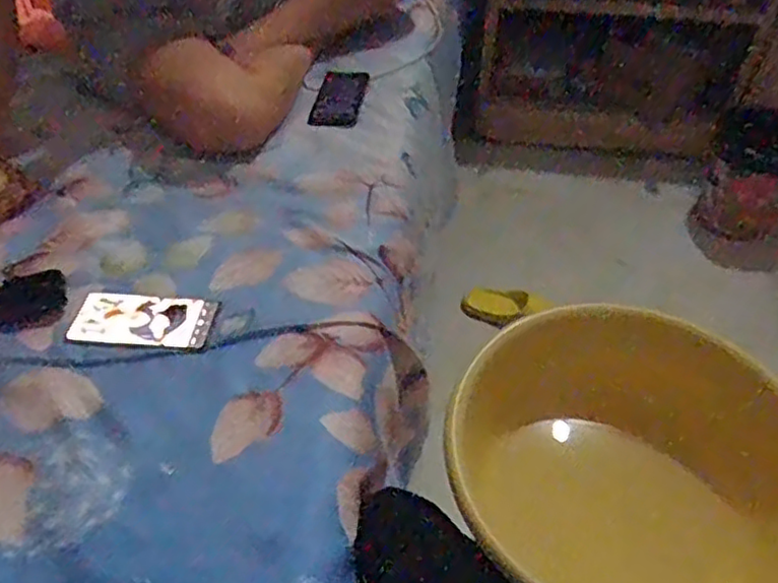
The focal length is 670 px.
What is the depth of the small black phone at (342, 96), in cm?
112.6
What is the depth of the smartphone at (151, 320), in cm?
77.0
